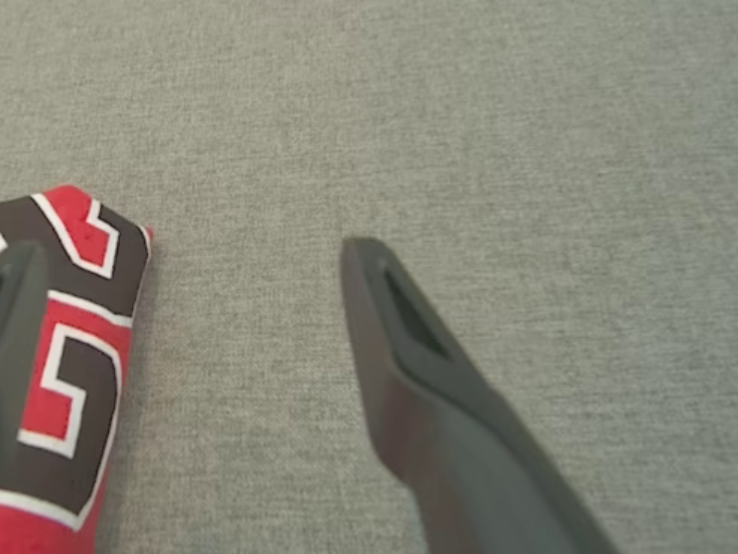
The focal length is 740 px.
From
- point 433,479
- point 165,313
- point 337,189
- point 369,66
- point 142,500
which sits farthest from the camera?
point 369,66

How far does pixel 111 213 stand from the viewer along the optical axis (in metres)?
0.19

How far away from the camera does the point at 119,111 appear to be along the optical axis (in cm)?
24.6

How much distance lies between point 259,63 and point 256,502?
15.4cm

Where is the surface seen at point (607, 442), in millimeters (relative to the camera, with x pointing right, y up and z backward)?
(50, -36, -185)

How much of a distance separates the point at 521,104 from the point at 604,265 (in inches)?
2.42

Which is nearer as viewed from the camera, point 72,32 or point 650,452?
point 650,452

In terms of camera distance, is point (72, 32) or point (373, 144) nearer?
point (373, 144)

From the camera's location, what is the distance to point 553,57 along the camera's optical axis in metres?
0.26

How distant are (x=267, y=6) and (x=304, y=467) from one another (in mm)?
182

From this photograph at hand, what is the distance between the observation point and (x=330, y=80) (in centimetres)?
25.3

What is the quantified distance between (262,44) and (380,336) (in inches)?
7.86

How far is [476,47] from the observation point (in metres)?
0.26

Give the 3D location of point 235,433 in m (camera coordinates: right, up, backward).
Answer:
(-0.032, -0.038, -0.182)

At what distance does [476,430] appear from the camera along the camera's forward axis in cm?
8.1

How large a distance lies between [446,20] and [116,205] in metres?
0.14

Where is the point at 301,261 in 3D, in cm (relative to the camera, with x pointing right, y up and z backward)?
(-1.9, 0.4, -20.9)

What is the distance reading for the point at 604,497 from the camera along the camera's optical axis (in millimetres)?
179

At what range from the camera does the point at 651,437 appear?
0.19 meters

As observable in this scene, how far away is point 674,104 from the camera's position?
0.24 metres

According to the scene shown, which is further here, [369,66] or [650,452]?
[369,66]

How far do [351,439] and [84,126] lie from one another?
14.2 centimetres

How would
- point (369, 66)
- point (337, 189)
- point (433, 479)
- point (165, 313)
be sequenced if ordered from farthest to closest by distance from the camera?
point (369, 66), point (337, 189), point (165, 313), point (433, 479)
